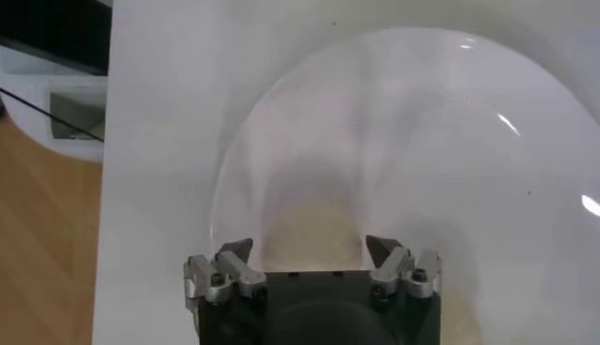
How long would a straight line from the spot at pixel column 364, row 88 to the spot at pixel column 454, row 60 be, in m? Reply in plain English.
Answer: Best guess: 0.077 m.
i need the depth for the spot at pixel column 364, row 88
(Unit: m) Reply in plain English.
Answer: Around 0.260 m.
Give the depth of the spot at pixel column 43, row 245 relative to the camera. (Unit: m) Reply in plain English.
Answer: Approximately 1.079 m.
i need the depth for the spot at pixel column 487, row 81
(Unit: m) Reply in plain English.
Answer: The depth is 0.256 m.
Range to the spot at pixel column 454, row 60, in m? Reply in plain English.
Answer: Maybe 0.255 m.
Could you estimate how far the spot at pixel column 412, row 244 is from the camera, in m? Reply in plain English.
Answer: Around 0.261 m.
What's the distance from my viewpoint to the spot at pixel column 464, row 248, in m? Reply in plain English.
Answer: The camera is 0.259 m from the spot at pixel column 464, row 248.
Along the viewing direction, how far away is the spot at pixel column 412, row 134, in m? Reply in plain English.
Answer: It's 0.263 m away.
